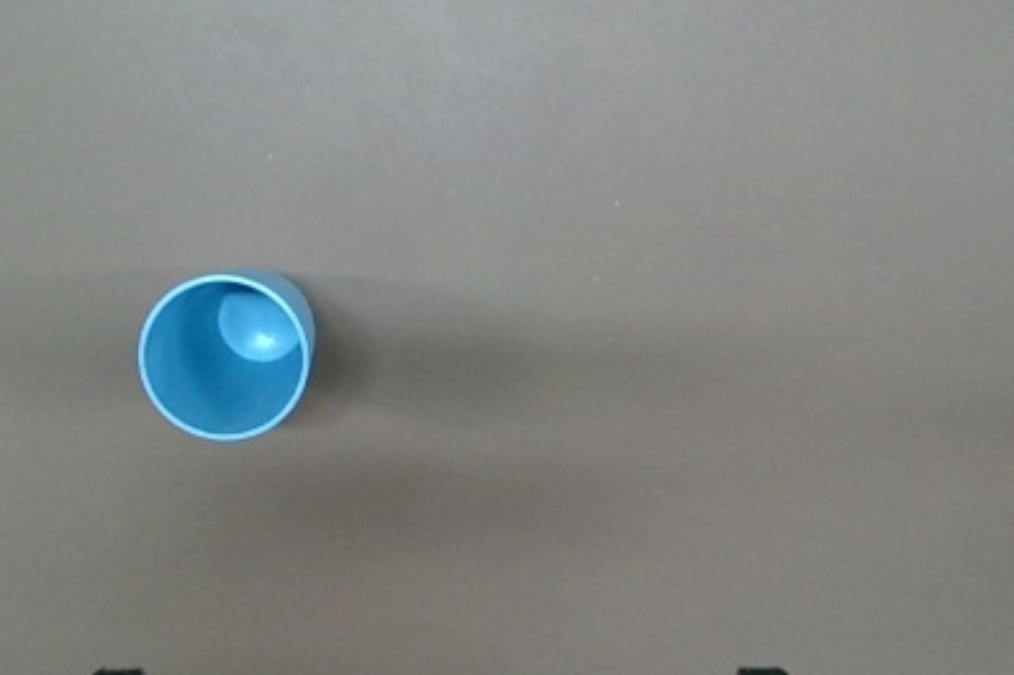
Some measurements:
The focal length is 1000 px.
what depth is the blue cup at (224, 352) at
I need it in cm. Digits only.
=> 55
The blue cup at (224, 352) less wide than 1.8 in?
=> nope
